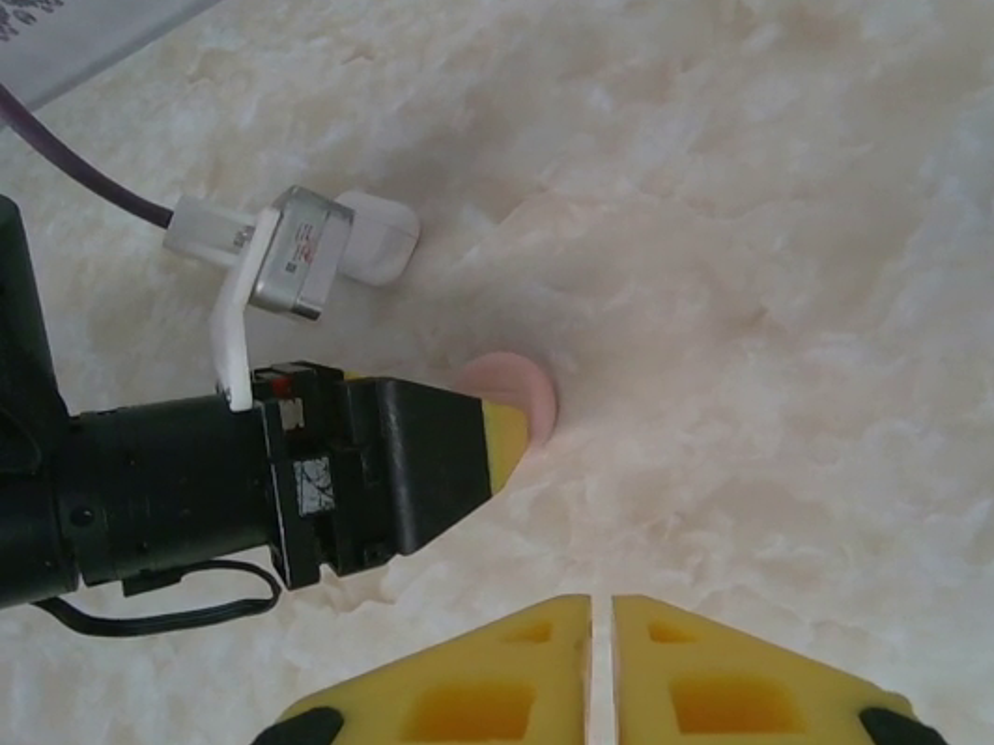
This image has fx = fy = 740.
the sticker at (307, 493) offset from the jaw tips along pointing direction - 117 mm
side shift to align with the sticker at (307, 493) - 90 mm left
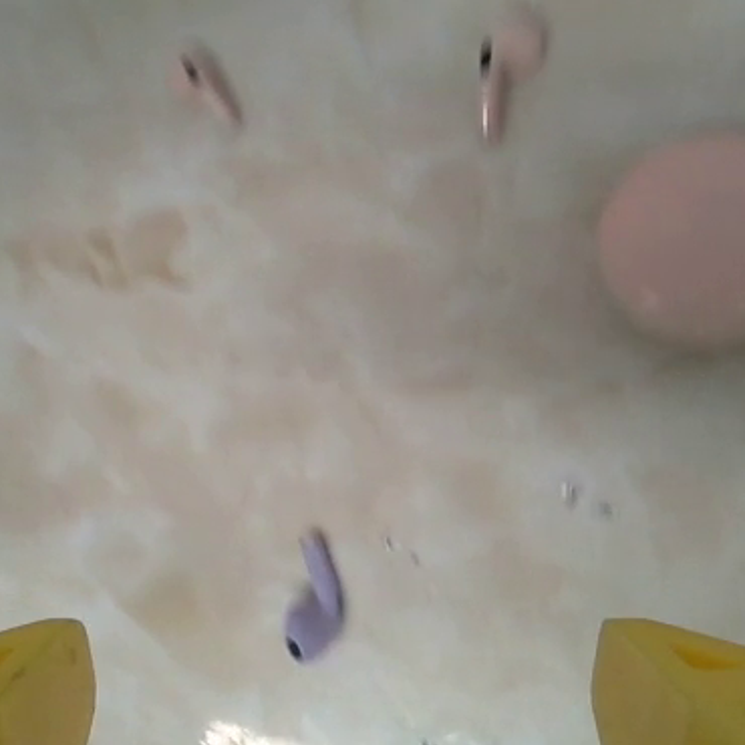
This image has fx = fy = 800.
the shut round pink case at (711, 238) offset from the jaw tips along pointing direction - 102 mm
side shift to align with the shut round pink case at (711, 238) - 83 mm right
